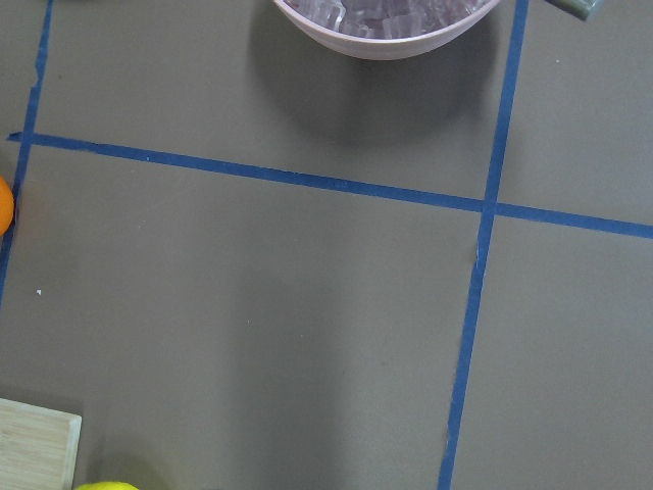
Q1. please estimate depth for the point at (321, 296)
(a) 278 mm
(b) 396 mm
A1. (b) 396 mm

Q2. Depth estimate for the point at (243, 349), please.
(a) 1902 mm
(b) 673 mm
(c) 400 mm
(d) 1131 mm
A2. (c) 400 mm

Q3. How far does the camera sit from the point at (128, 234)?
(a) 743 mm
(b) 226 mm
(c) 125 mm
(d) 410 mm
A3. (d) 410 mm

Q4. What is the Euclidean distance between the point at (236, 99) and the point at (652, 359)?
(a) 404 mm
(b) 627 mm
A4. (a) 404 mm

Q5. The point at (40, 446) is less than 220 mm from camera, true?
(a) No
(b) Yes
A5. (a) No

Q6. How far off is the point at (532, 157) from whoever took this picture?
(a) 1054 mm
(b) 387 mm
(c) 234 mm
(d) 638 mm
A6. (b) 387 mm

